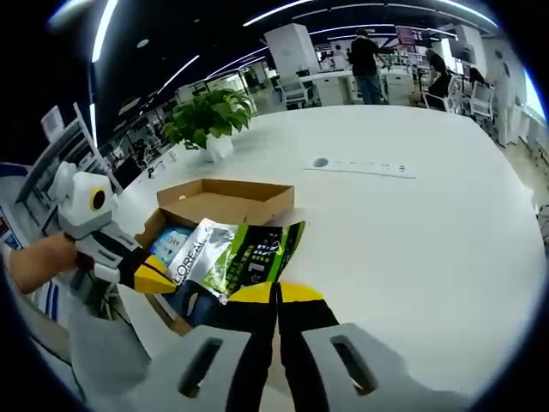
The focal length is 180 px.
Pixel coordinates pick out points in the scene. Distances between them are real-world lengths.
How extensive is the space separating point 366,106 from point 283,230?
2.895 feet

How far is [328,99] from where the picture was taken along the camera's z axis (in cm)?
256.6

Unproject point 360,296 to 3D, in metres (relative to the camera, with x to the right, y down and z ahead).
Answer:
(0.114, 0.124, 0.197)

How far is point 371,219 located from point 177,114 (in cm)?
66.1

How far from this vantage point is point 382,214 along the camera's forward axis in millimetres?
280

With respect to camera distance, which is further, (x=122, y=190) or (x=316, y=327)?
(x=122, y=190)

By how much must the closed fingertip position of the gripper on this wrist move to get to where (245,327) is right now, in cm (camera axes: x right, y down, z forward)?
(-2.4, -0.3, -6.5)

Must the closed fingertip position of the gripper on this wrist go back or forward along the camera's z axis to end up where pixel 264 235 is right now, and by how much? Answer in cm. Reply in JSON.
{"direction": "forward", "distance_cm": 3.1}

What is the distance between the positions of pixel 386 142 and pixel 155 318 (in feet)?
2.385

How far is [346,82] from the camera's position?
8.225 feet

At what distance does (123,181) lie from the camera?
6.154 ft

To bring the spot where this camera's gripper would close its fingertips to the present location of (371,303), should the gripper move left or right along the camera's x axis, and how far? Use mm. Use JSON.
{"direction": "right", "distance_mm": 114}

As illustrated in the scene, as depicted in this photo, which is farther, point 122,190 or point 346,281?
point 122,190

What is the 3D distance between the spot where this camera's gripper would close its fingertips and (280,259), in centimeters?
1.6

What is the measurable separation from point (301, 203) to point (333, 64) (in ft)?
18.046

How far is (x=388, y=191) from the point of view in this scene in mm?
311

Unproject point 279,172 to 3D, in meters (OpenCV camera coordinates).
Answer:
(0.011, -0.082, 0.487)

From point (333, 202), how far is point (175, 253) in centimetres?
32.7

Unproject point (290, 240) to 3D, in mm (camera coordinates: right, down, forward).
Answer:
(12, 30, 143)

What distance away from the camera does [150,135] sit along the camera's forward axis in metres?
4.948

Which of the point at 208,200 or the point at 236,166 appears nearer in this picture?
the point at 208,200

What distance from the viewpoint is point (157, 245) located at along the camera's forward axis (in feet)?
1.211

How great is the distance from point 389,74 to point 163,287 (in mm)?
3121

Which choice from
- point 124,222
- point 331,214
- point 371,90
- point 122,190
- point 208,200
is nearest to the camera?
point 331,214

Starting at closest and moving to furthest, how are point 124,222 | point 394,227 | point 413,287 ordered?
point 413,287
point 394,227
point 124,222

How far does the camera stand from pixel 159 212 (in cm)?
38.6

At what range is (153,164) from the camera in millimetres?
1287
